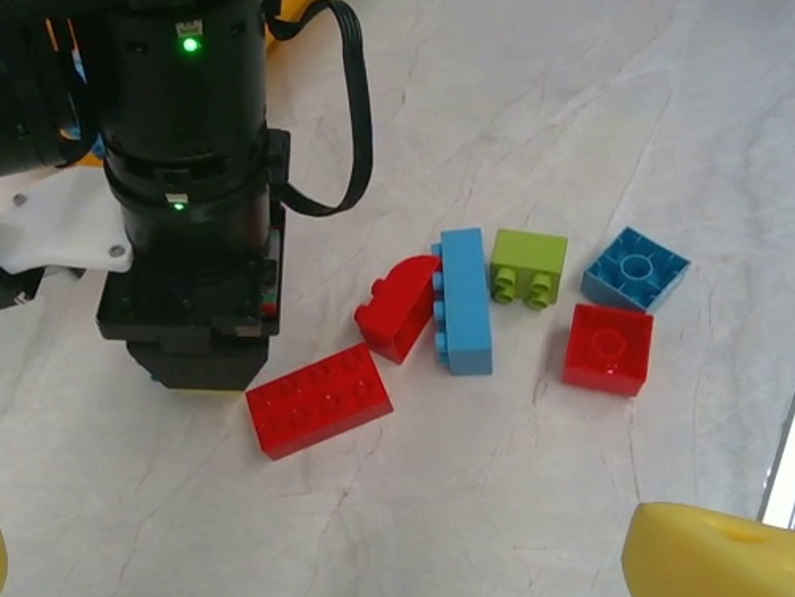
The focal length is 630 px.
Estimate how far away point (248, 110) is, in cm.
19.1
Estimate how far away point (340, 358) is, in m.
0.298
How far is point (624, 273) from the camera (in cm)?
27.8
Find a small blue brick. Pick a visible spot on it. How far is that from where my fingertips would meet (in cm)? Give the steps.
Where the fingertips would meet: at (313, 538), depth ≈ 9.3 cm
Small blue brick: at (637, 272), depth ≈ 28.4 cm
Ahead = object depth − fingertip depth = 28.4 − 9.3 = 19.1 cm
Right of the fingertips ≈ 15.0 cm
Down from the fingertips ≈ -4.9 cm
Straight-line distance = √(ahead² + right² + down²) = √(19.1² + 15.0² + (-4.9)²) = 24.8 cm
